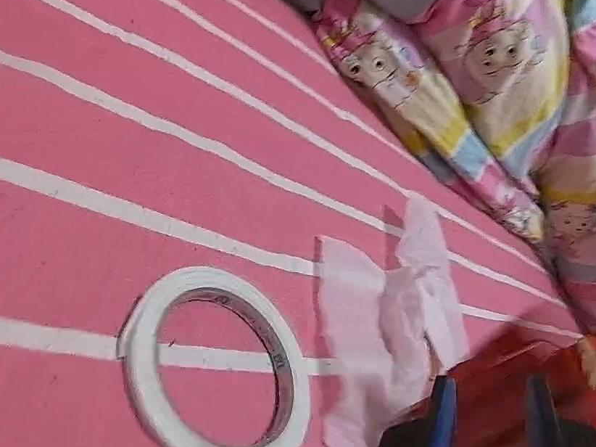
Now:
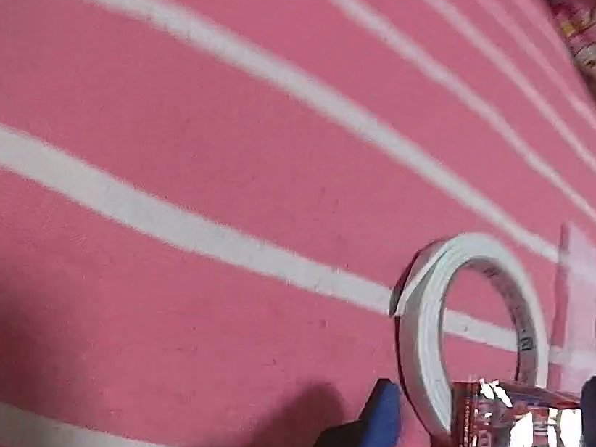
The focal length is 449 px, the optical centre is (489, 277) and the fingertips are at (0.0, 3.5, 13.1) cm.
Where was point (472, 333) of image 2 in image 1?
[212, 363]
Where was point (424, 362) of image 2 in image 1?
[145, 396]
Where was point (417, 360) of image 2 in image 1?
[141, 396]
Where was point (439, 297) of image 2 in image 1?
[151, 335]
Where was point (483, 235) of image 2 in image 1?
[203, 267]
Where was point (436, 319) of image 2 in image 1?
[150, 356]
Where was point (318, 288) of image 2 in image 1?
[49, 348]
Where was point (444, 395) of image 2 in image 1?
[174, 423]
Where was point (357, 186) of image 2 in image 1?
[73, 250]
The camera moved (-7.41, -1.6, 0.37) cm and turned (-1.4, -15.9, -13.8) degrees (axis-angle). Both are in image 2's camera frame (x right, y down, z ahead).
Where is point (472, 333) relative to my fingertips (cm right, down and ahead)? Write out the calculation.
In image 1: (212, 363)
Lens distortion: too large to triangulate
Depth by eye ≈ 20.3 cm
Right of the camera = (x − centre x) × depth ÷ focal length = (472 − 489) × 20.3 ÷ 449 = -0.8 cm
Down from the camera = (y − centre y) × depth ÷ focal length = (333 − 277) × 20.3 ÷ 449 = 2.5 cm
Offset = (right, down, depth) − fingertips = (-0.8, 2.5, 20.3) − (0.0, 3.5, 13.1) = (-0.8, -1.0, 7.2) cm
Is that point where the fingertips would close? no
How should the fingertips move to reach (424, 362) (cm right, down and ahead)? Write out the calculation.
In image 1: (145, 396)
Lens distortion: too large to triangulate
Depth by eye ≈ 15.8 cm
Right of the camera = (x − centre x) × depth ÷ focal length = (424 − 489) × 15.8 ÷ 449 = -2.3 cm
Down from the camera = (y − centre y) × depth ÷ focal length = (362 − 277) × 15.8 ÷ 449 = 3.0 cm
Offset = (right, down, depth) − fingertips = (-2.3, 3.0, 15.8) − (0.0, 3.5, 13.1) = (-2.3, -0.5, 2.7) cm
Is that point where the fingertips would close? no
